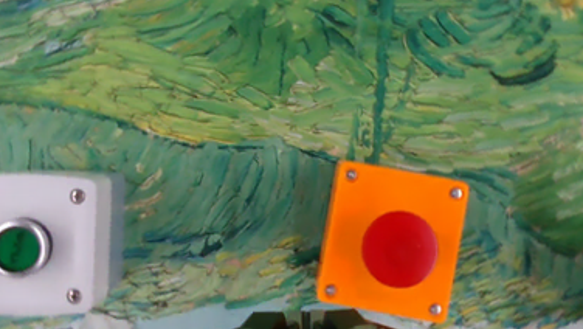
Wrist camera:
Between point x=496, y=308 and the green cap located at x=20, y=249, the more distant from the lens is point x=496, y=308.
Measured in 3D, the distance from point x=472, y=286 to the orange box located at x=396, y=245 is 11.3cm.
The 3D distance between the green cap located at x=20, y=249 and point x=169, y=297 comes to 11.2cm.
From point x=203, y=252 to point x=521, y=83 it is 23.0cm.
